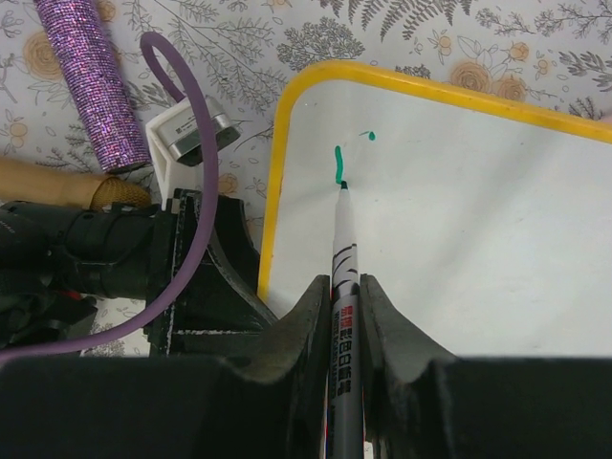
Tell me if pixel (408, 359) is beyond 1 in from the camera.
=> Yes
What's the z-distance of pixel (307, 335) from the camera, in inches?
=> 3.6 in
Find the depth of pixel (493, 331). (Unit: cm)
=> 24.2 cm
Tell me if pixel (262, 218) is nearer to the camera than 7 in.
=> No
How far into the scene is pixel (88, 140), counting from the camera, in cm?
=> 36.3 cm
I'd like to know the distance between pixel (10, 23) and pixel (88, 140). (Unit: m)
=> 0.109 m
